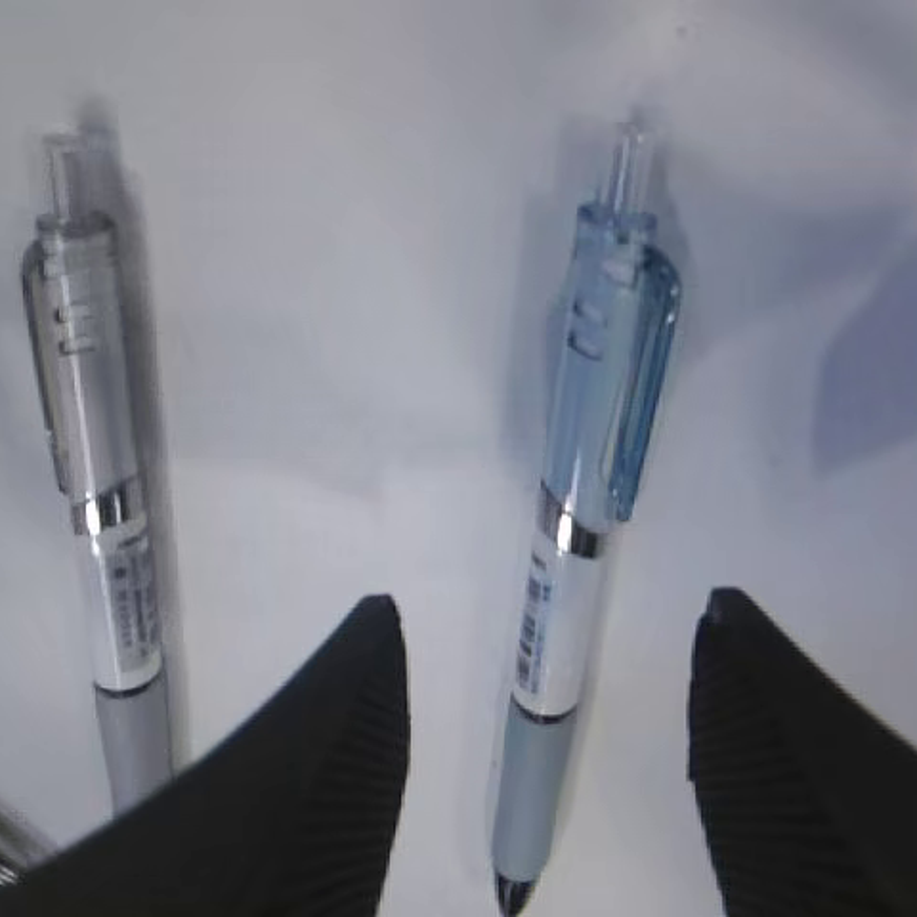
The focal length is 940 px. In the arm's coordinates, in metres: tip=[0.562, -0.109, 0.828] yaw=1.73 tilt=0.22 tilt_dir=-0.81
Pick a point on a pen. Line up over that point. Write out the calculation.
Pen: at (619, 287)
Going straight down, the gripper lands at: (566, 511)
Offset right in the picture: about 0.006 m
Offset up in the picture: about 0.035 m
Picture right, in the arm's axes = (cos(yaw), sin(yaw)) = (cos(1.73), sin(1.73)) = (-0.159, 0.987)
Picture up, in the arm's axes = (-sin(yaw), cos(yaw)) = (-0.987, -0.159)
Move = offset right * picture right + offset up * picture up = 0.006 * (-0.159, 0.987) + 0.035 * (-0.987, -0.159) = (-0.035, 0.000) m
New position = tip + move = (0.562, -0.109) + (-0.035, 0.000) = (0.527, -0.109) m
Length of the move = sqrt((-0.035)^2 + 0.000^2) = 0.035 m
Lined up already (within 0.02 m)? 0.035 >= 0.02, so no
